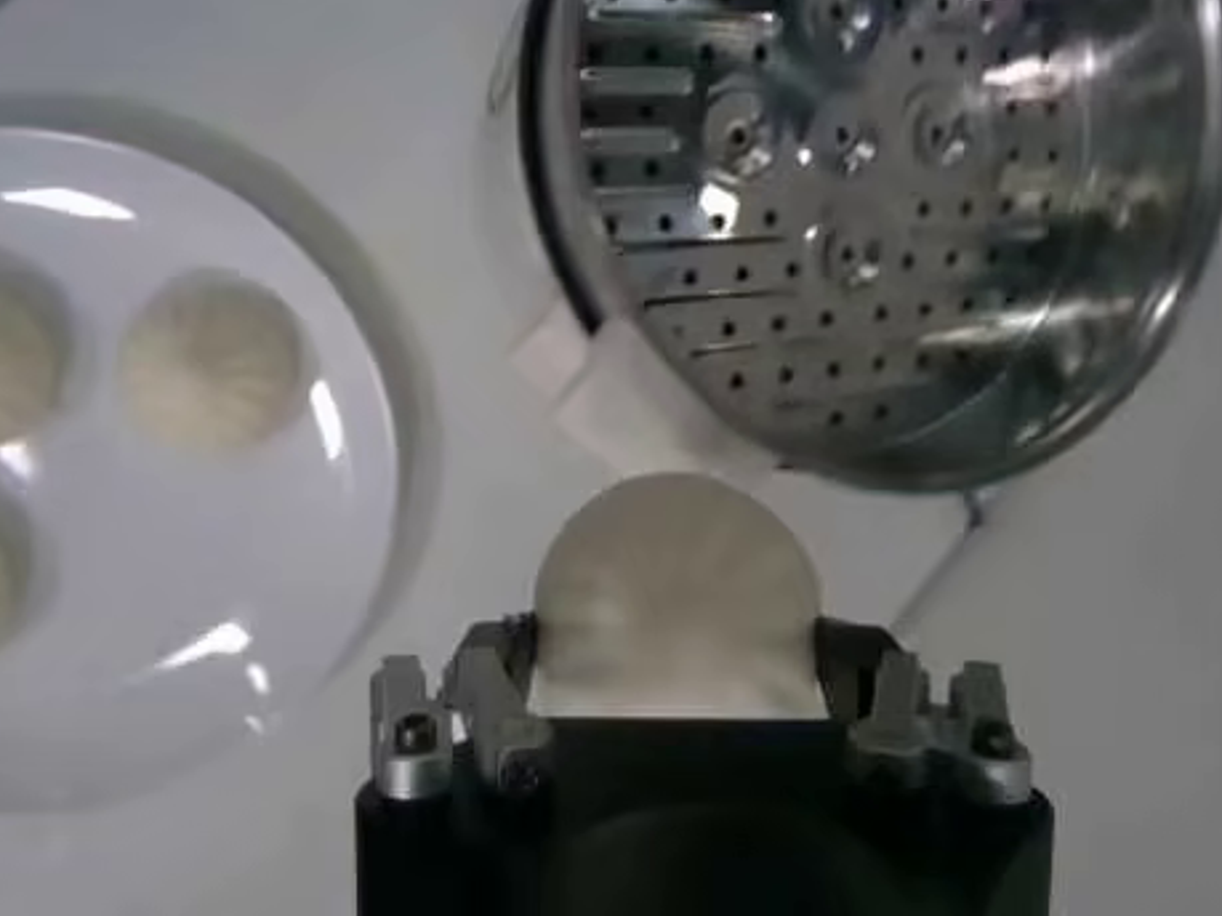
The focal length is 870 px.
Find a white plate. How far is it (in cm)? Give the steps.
Pixel: (206, 560)
Opposite edges: (85, 139), (85, 802)
Span in the image = 802 - 139 = 663 px
Actual span ≈ 33.3 cm
Distance = focal length * actual span / span in the image = 870 * 33.3 / 663 = 43.7 cm
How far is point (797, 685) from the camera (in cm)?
22.1
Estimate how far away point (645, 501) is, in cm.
23.3
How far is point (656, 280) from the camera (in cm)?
37.7
